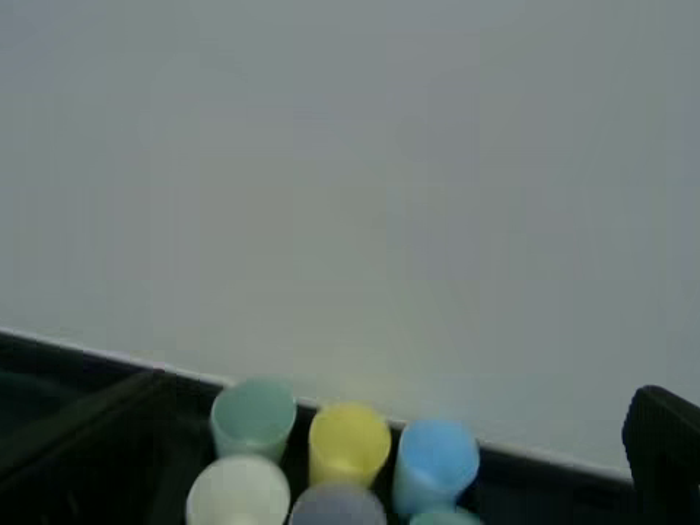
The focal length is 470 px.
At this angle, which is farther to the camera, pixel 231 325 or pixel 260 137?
pixel 231 325

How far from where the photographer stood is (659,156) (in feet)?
1.161

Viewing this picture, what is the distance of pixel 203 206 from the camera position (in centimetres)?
43.2

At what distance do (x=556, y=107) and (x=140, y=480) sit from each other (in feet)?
1.183

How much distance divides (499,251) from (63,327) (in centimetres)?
46.0

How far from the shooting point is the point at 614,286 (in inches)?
15.99

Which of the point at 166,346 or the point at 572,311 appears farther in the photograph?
the point at 166,346

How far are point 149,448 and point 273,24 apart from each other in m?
0.336

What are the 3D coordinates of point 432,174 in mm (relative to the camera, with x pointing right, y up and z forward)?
(68, 73, 386)

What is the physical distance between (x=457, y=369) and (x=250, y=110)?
12.05 inches

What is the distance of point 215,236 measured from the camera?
1.461ft

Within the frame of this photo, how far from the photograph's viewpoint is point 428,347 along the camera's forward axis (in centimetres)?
45.7

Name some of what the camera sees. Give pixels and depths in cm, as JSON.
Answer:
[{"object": "pale wall", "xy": [387, 175], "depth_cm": 39.3}]

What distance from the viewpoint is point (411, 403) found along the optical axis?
487 mm

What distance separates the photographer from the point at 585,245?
0.394m

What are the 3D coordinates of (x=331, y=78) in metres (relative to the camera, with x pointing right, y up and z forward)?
(-0.013, 0.143, 0.366)

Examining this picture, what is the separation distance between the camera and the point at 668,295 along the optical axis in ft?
1.322

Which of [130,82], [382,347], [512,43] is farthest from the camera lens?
[382,347]
